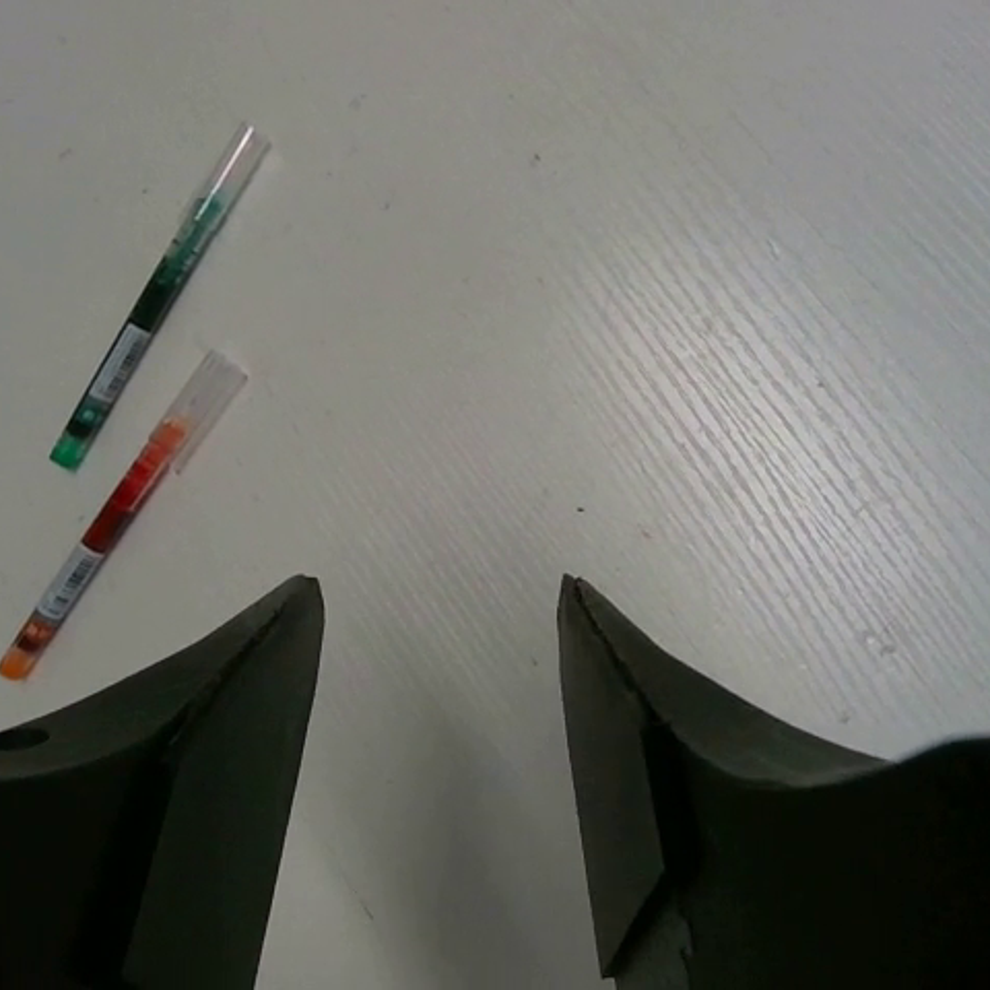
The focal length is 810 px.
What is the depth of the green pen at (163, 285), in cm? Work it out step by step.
Real span ≈ 14.2 cm
Edges: (57, 463), (255, 132)
Span in the image = sqrt((255 - 57)^2 + (463 - 132)^2) = 386 px
Distance from the camera = focal length * real span / span in the image = 810 * 14.2 / 386 = 29.8 cm
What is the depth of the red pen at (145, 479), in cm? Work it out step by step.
Real span ≈ 14.3 cm
Edges: (6, 675), (230, 361)
Span in the image = sqrt((230 - 6)^2 + (675 - 361)^2) = 386 px
Distance from the camera = focal length * real span / span in the image = 810 * 14.3 / 386 = 30.0 cm
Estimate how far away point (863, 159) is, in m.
0.243
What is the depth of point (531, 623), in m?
0.254
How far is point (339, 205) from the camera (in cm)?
28.4
